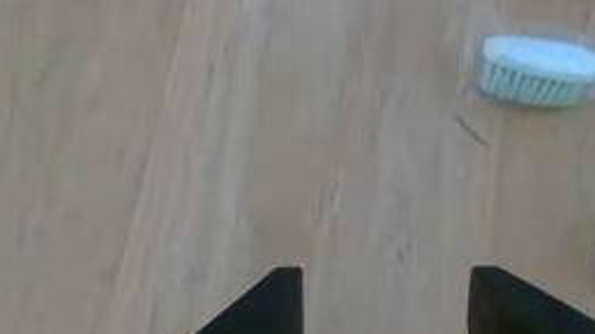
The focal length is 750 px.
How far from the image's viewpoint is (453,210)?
0.649ft

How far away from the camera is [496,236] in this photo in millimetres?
198

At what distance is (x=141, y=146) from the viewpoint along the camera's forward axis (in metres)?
0.190

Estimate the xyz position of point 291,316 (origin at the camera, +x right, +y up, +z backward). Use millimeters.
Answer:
(-1, -18, -90)

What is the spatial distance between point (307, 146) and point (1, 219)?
7.8 cm

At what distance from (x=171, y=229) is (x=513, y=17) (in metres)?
0.114

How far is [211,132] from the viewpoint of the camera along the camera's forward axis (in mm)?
194

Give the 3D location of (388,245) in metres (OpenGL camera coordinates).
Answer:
(0.024, -0.020, -0.193)

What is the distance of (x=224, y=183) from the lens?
0.627ft

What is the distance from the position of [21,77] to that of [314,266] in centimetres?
8.8

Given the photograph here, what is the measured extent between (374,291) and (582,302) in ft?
0.186

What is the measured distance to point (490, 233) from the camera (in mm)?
198

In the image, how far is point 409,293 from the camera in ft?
0.626

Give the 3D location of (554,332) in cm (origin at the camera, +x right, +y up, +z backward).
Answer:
(2.8, -1.8, -8.2)

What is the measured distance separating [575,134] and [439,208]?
0.153 feet

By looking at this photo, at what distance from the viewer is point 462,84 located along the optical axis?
208 millimetres

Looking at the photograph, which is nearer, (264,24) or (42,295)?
(42,295)

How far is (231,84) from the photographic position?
198mm

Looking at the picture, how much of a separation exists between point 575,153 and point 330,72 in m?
0.072
